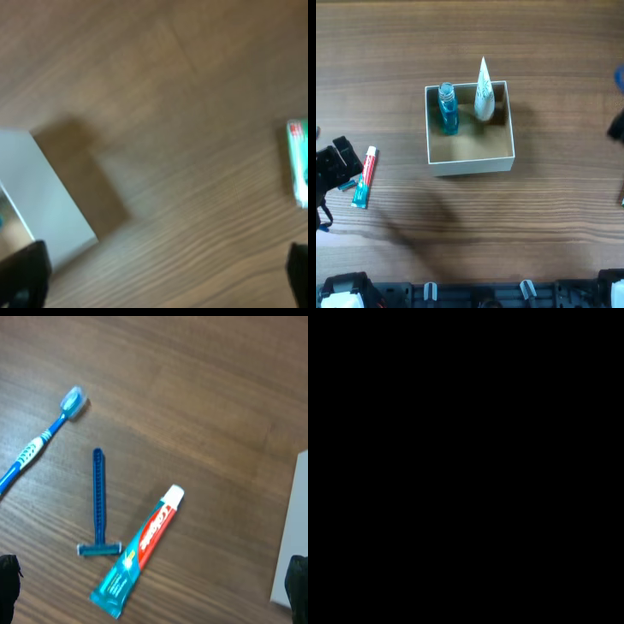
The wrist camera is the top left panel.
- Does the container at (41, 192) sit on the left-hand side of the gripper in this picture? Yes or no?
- yes
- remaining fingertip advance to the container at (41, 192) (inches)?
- around 8.7 in
